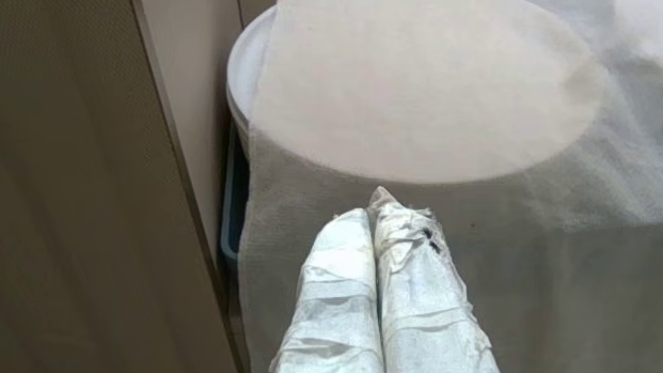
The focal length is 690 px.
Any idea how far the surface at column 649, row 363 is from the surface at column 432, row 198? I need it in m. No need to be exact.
0.21
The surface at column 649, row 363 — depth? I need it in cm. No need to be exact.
46
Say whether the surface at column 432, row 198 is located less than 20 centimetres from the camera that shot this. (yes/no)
No.
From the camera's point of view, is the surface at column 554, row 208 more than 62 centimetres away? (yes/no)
No.
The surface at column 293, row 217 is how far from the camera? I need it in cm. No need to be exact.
39
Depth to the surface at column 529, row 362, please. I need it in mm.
443
